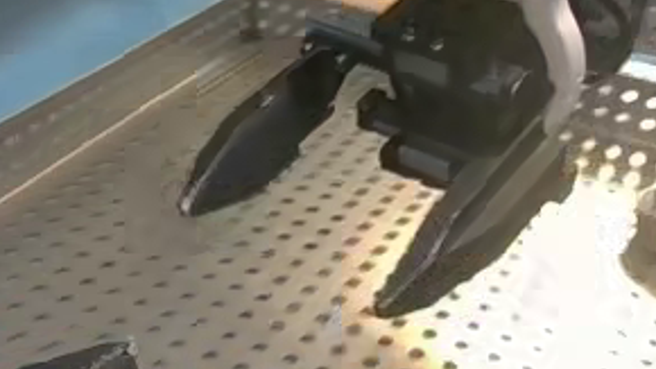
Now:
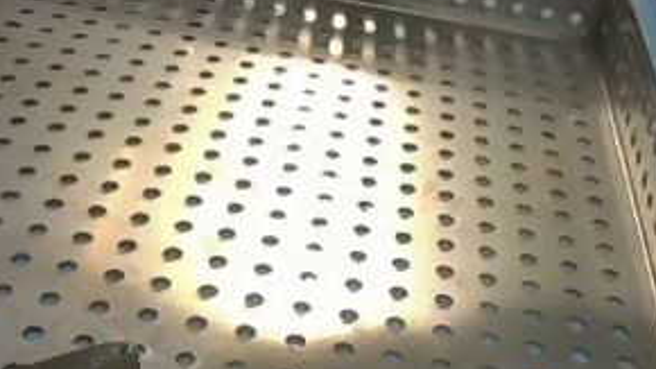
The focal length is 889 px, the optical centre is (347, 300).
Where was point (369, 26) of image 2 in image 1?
[636, 160]
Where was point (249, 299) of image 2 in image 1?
[491, 358]
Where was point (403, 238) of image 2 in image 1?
[622, 334]
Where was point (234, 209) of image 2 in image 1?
[493, 292]
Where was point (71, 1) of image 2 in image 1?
hidden
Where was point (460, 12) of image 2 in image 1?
out of view
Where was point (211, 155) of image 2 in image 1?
hidden
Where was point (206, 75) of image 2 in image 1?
hidden
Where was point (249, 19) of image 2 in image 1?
hidden
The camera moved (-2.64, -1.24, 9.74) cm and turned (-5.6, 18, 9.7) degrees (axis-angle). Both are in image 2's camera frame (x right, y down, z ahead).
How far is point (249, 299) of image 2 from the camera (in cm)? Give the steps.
Match in image 1: (491, 358)
Lens distortion: small
Without the rotation = (491, 358) rotated by (5.6, -18, -9.7) degrees = (211, 269)
Shift in x = 211 - 249 = -38 px
Pixels from centre = 211 - 347 = -136 px
Depth = (focal length · move right - pixels from centre · move ahead) / shift = (889 · (-2.64) - (-136) · 9.74) / (-38) = (-2346.96 - (-1324.64)) / (-38) = -1022.32 / (-38) = 26.9 cm
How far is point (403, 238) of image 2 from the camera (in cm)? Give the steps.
Match in image 1: (622, 334)
Lens distortion: small
Without the rotation = (622, 334) rotated by (5.6, -18, -9.7) degrees = (330, 225)
Shift in x = 330 - 403 = -73 px
Pixels from centre = 330 - 347 = -17 px
Depth = (focal length · move right - pixels from centre · move ahead) / shift = (889 · (-2.64) - (-17) · 9.74) / (-73) = (-2346.96 - (-165.58)) / (-73) = -2181.38 / (-73) = 29.9 cm
